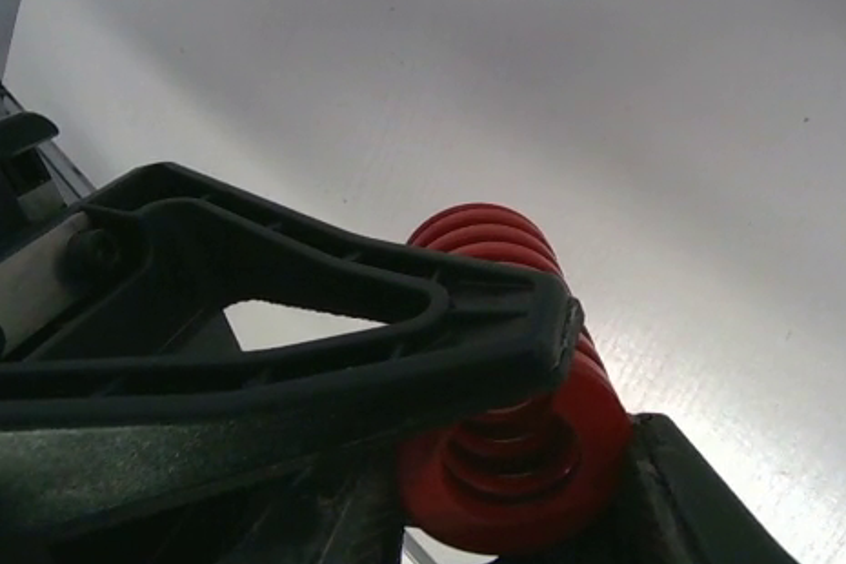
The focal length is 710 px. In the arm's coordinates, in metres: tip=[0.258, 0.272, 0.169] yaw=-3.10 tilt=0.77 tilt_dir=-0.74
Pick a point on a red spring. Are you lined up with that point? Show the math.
Red spring: pixel (506, 483)
Going straight down, the gripper lands at: (494, 449)
Gap right in the image ≈ 0.008 m
Gap up in the image ≈ 0.000 m
Image right, in the arm's axes = (cos(yaw), sin(yaw)) = (cos(-3.10), sin(-3.10)) = (-0.999, -0.042)
Image up, in the arm's axes = (-sin(yaw), cos(yaw)) = (0.042, -0.999)
Move = gap right × image right + gap up × image up = 0.008 × (-0.999, -0.042) + 0.000 × (0.042, -0.999) = (-0.008, 0.000) m
New position = tip + move = (0.258, 0.272) + (-0.008, 0.000) = (0.250, 0.272) m
Length of the move = √((-0.008)² + 0.000²) = 0.008 m
Lined up (within 0.02 m)? 0.008 < 0.02, so yes
